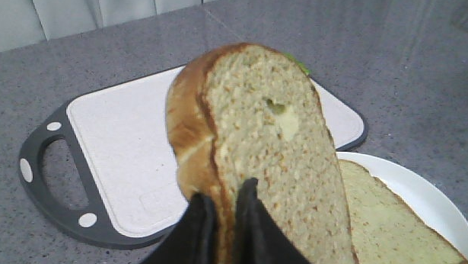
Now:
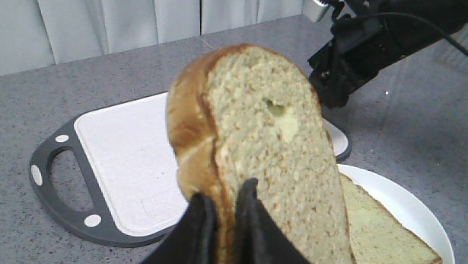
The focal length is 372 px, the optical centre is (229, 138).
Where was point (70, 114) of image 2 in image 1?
[62, 97]
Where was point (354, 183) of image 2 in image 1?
[371, 175]
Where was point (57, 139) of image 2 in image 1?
[49, 127]
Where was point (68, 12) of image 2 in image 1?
out of view
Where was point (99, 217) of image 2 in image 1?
[94, 216]
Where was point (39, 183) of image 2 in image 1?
[29, 179]
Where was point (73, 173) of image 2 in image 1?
[66, 165]
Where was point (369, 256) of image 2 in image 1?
[388, 260]
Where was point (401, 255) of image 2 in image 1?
[424, 259]
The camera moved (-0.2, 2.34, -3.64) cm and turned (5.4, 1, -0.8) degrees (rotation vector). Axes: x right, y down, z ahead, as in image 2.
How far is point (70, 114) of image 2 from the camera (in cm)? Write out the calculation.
Same point in image 1: (62, 97)
Lens distortion: small
Corrected for the turn = (62, 97) rotated by (-5.4, -1, 0.8) degrees = (56, 130)
Disparity in y = 130 - 114 = 16 px
Pixels from centre = 130 - 138 = -8 px
Depth = (focal length * move down - pixels from centre * move ahead) / disparity = (372 * 2.34 - (-8) * (-3.64)) / 16 = (870.48 - 29.12) / 16 = 841.36 / 16 = 52.6 cm
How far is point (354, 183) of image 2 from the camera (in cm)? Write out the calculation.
Same point in image 1: (371, 175)
Lens distortion: small
Corrected for the turn = (371, 175) rotated by (-5.4, -1, 0.8) degrees = (365, 212)
Disparity in y = 212 - 183 = 29 px
Pixels from centre = 212 - 138 = 74 px
Depth = (focal length * move down - pixels from centre * move ahead) / disparity = (372 * 2.34 - 74 * (-3.64)) / 29 = (870.48 - (-269.36)) / 29 = 1139.84 / 29 = 39.3 cm
